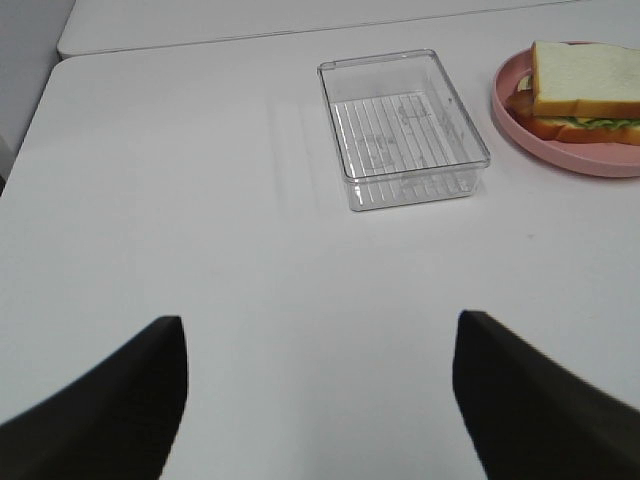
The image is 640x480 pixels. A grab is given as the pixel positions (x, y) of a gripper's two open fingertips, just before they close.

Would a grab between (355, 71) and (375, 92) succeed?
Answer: Yes

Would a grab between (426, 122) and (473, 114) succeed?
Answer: Yes

